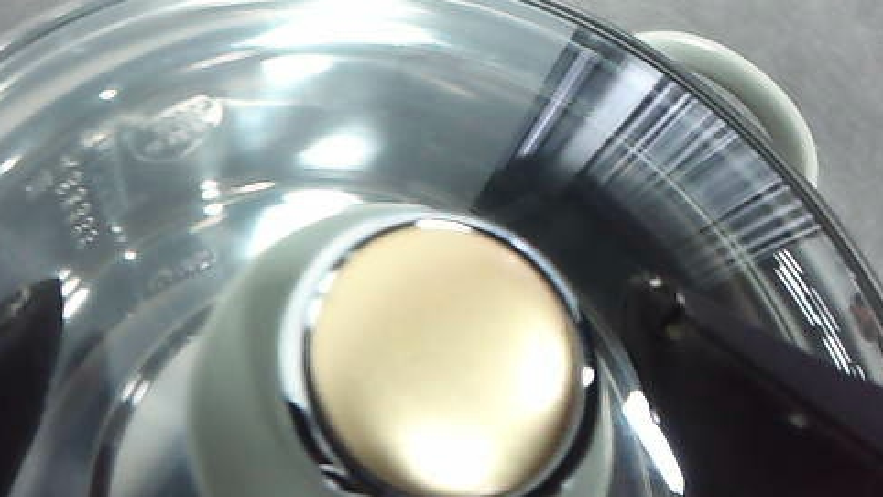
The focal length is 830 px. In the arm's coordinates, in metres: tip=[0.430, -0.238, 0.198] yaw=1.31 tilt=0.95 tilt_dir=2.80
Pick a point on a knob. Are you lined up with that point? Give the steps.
Knob: pixel (444, 371)
Going straight down, the gripper lands at: (346, 301)
Gap right in the image ≈ 0.013 m
Gap up in the image ≈ -0.014 m
Image right, in the arm's axes = (cos(yaw), sin(yaw)) = (cos(1.31), sin(1.31)) = (0.258, 0.966)
Image up, in the arm's axes = (-sin(yaw), cos(yaw)) = (-0.966, 0.258)
Move = gap right × image right + gap up × image up = 0.013 × (0.258, 0.966) + (-0.014) × (-0.966, 0.258) = (0.017, 0.009) m
New position = tip + move = (0.430, -0.238) + (0.017, 0.009) = (0.447, -0.229) m
Length of the move = √(0.017² + 0.009²) = 0.019 m
Lined up (within 0.02 m)? 0.019 < 0.02, so yes
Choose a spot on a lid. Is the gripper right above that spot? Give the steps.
Lid: pixel (207, 134)
Going straight down, the gripper lands at: (346, 301)
Gap right in the image ≈ -0.031 m
Gap up in the image ≈ 0.074 m
Image right, in the arm's axes = (cos(yaw), sin(yaw)) = (cos(1.31), sin(1.31)) = (0.258, 0.966)
Image up, in the arm's axes = (-sin(yaw), cos(yaw)) = (-0.966, 0.258)
Move = gap right × image right + gap up × image up = -0.031 × (0.258, 0.966) + 0.074 × (-0.966, 0.258) = (-0.079, -0.011) m
New position = tip + move = (0.430, -0.238) + (-0.079, -0.011) = (0.351, -0.249) m
Length of the move = √((-0.079)² + (-0.011)²) = 0.080 m
Lined up (within 0.02 m)? 0.080 ≥ 0.02, so no
